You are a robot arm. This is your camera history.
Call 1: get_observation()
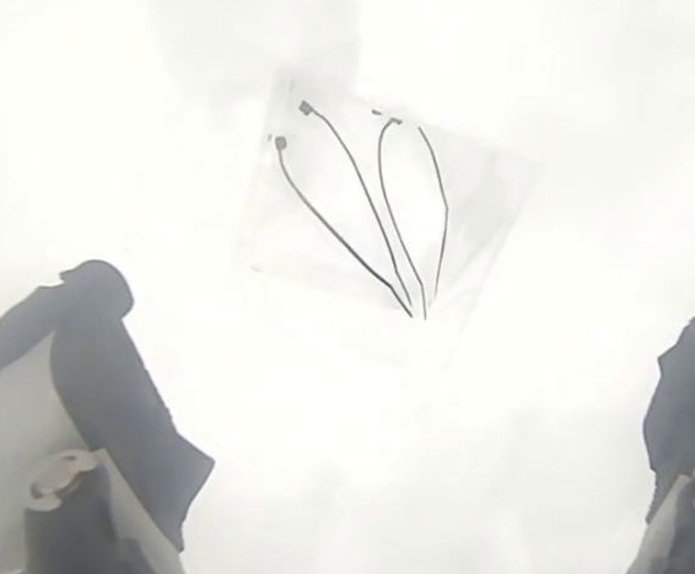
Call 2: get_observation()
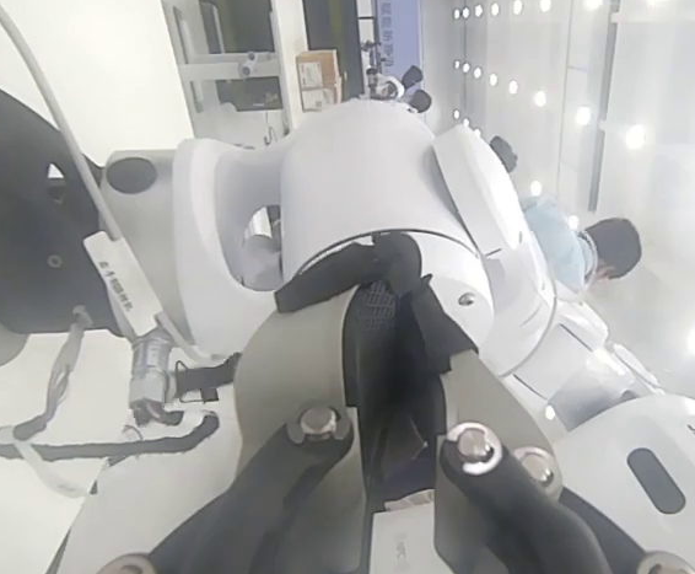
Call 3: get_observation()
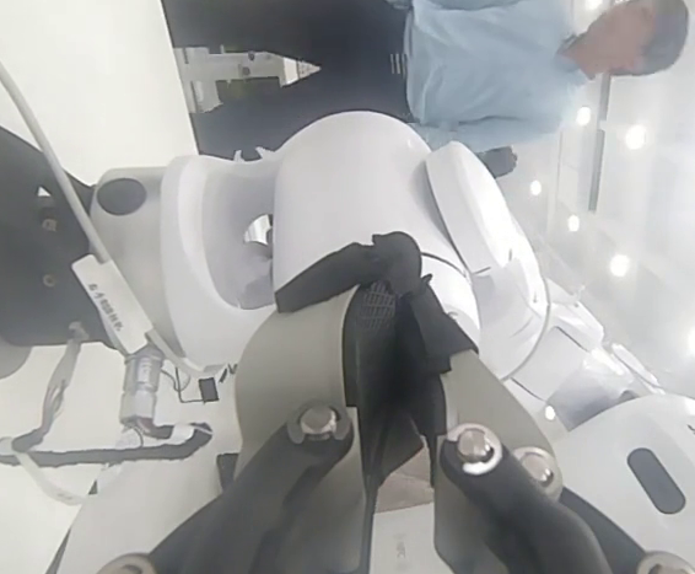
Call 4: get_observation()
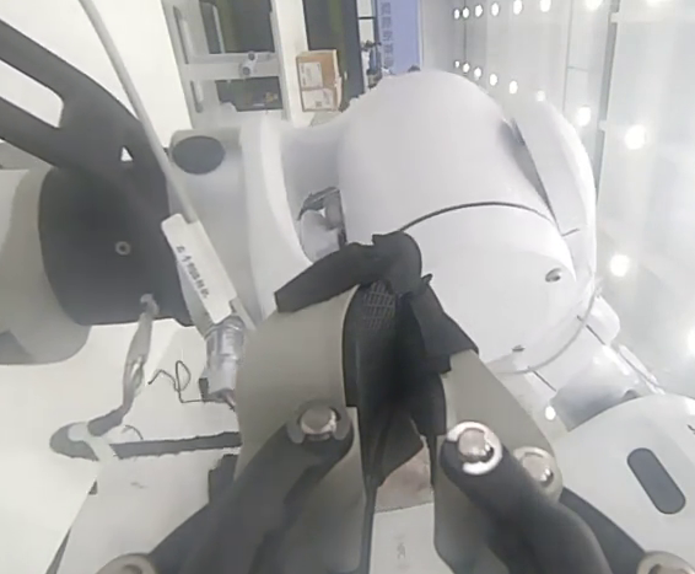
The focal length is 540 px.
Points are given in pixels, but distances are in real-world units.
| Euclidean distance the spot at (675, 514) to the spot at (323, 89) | 249.6 cm |
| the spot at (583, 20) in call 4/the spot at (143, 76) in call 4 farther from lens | the spot at (583, 20) in call 4 |
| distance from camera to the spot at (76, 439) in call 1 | 9.0 cm |
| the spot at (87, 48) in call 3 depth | 57.9 cm |
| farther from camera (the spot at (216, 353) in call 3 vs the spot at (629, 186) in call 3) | the spot at (629, 186) in call 3 |
